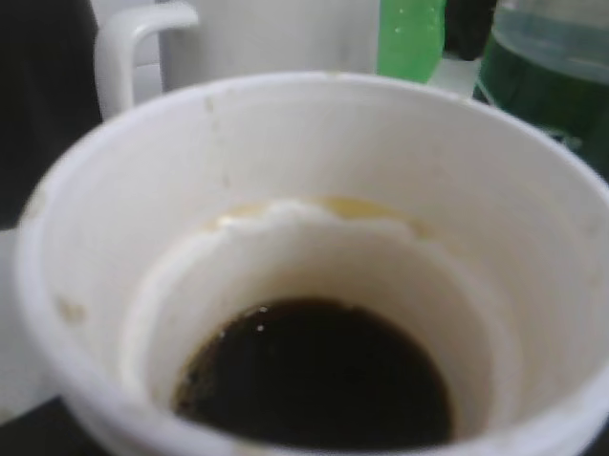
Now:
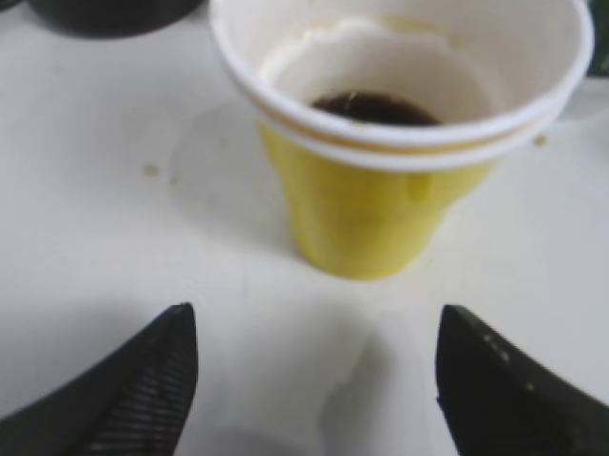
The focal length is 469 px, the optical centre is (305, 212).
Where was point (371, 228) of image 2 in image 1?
out of view
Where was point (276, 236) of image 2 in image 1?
out of view
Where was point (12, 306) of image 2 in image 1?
out of view
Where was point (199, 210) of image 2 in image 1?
out of view
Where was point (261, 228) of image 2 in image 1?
out of view
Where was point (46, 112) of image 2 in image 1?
out of view
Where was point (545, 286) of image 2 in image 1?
out of view
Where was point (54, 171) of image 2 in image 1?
out of view
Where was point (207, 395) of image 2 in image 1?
out of view
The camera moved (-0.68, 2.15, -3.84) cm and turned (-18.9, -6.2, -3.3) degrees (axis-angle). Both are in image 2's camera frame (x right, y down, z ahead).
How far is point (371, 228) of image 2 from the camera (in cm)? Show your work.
Match in image 1: out of view, so can't triangulate
Depth ≈ 11.6 cm
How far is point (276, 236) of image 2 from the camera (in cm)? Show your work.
Match in image 1: out of view, so can't triangulate
Depth ≈ 15.9 cm
